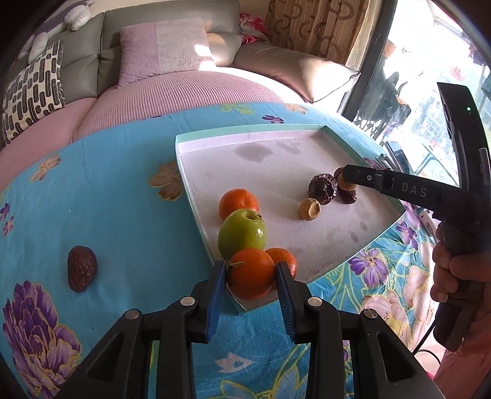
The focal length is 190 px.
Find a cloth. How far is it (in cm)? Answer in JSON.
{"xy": [89, 194], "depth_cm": 18.6}
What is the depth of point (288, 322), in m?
0.076
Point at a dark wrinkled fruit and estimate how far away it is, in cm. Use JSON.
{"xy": [322, 187], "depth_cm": 21.1}
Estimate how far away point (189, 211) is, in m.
0.201
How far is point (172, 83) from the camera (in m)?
0.443
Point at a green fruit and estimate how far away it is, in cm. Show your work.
Location: (242, 229)
Edges: (218, 240), (264, 224)
Span in pixels = √((264 − 218)² + (240 − 224)²) = 49 px
True span ≈ 3.8 cm
Distance = focal length × true span ÷ span in pixels = 190 × 3.8 ÷ 49 = 14.7 cm
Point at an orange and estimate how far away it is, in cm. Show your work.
Location: (237, 198)
Edges: (219, 207), (255, 198)
Span in pixels = √((255 − 219)² + (207 − 198)²) = 37 px
True span ≈ 3.6 cm
Distance = focal length × true span ÷ span in pixels = 190 × 3.6 ÷ 37 = 18.5 cm
